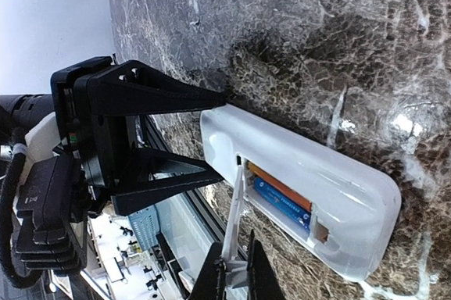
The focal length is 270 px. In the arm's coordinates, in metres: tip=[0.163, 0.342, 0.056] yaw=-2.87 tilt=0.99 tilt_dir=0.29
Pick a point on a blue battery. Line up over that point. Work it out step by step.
Blue battery: pixel (272, 195)
Where the gripper would land: (291, 220)
Gap right in the image: about -0.016 m
Gap up in the image: about 0.002 m
Image right, in the arm's axes = (cos(yaw), sin(yaw)) = (cos(-2.87), sin(-2.87)) = (-0.963, -0.268)
Image up, in the arm's axes = (-sin(yaw), cos(yaw)) = (0.268, -0.963)
Move = gap right * image right + gap up * image up = -0.016 * (-0.963, -0.268) + 0.002 * (0.268, -0.963) = (0.016, 0.002) m
Goal = tip + move = (0.163, 0.342) + (0.016, 0.002) = (0.179, 0.344) m
Length of the move = sqrt(0.016^2 + 0.002^2) = 0.016 m
Lined up before moving (within 0.02 m)? 0.016 < 0.02, so yes
